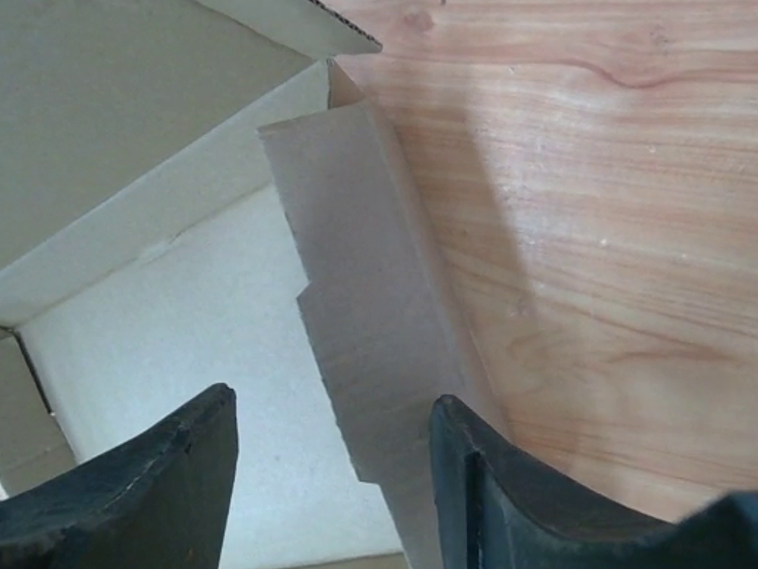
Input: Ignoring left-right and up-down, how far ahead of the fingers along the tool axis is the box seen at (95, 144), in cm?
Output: 6.1
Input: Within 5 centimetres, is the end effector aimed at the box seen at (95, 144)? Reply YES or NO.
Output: NO.
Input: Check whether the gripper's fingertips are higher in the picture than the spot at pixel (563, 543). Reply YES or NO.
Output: YES.
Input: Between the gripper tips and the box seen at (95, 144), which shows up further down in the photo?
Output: The gripper tips.
